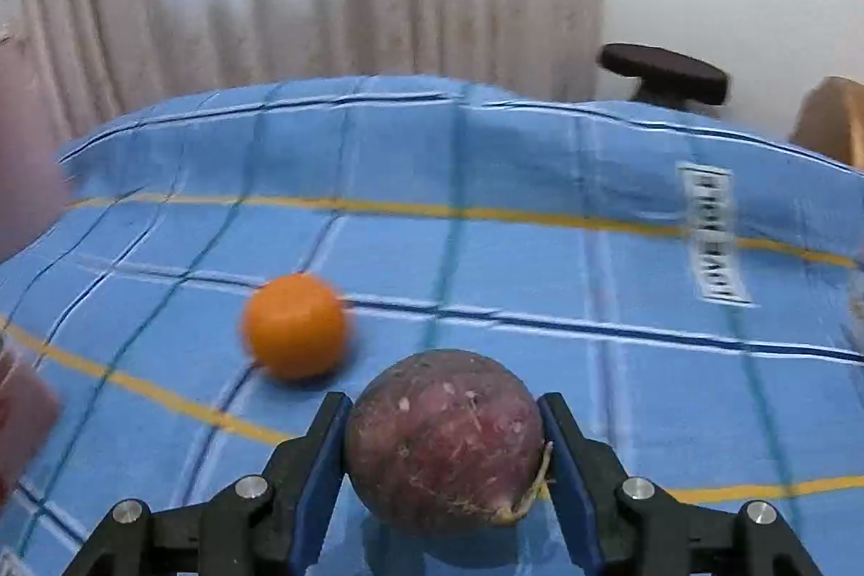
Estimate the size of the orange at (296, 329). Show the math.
Actual span ≈ 4.5 cm
Edges: (282, 276), (310, 381)
Span in the image = sqrt((310 - 282)^2 + (381 - 276)^2) = 109 px
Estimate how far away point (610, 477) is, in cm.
7.7
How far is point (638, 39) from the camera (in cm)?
187.5
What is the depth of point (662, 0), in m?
1.67
